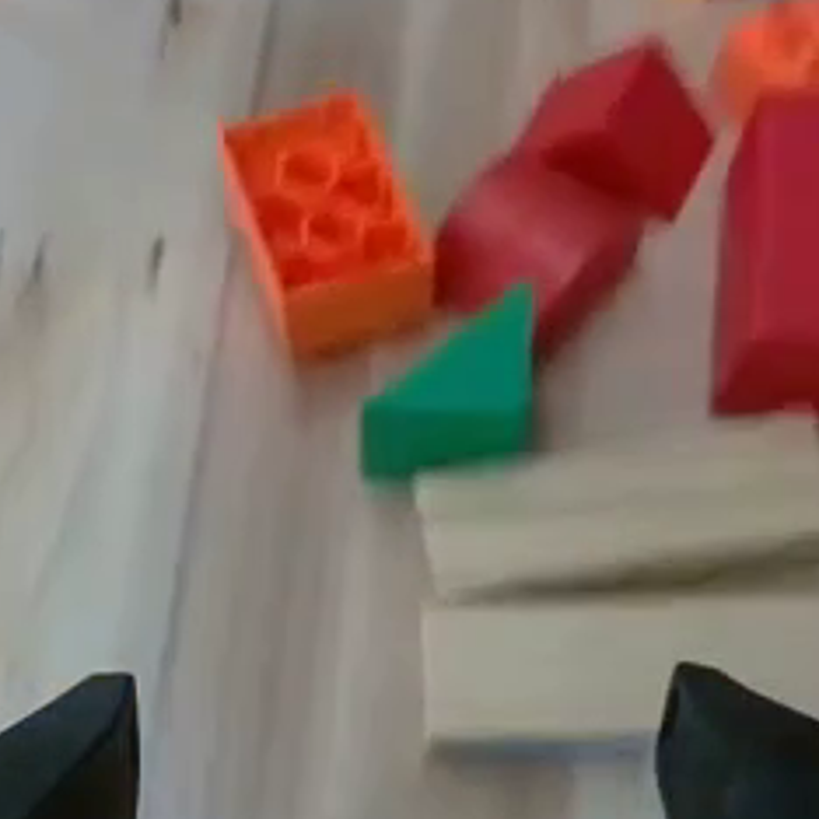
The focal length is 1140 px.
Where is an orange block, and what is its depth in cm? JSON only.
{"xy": [316, 190], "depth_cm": 22.8}
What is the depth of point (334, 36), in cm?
27.5
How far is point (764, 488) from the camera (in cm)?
20.2
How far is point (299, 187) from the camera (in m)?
0.232
